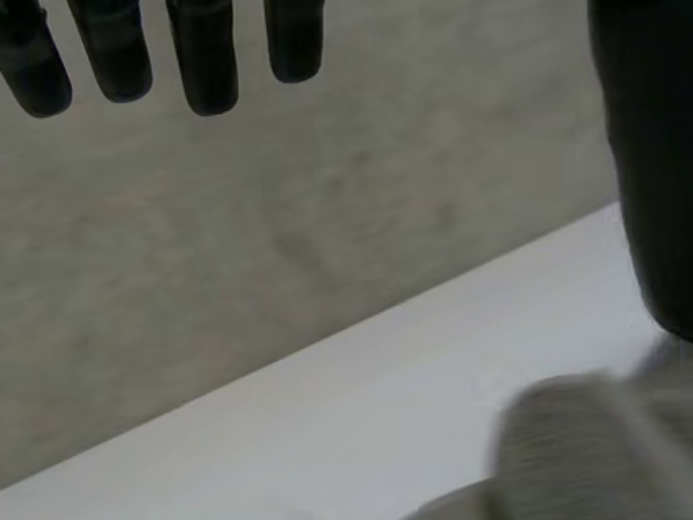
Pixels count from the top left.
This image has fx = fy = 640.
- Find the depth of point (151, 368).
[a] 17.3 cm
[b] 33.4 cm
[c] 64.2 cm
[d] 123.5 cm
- c
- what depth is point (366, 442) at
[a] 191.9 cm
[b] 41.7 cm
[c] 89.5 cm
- b
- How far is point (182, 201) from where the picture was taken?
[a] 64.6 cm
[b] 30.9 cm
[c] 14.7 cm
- a
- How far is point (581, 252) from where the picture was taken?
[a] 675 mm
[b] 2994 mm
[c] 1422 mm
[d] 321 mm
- a
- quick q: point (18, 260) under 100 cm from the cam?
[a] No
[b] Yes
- b
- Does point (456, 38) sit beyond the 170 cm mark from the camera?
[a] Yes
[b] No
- b
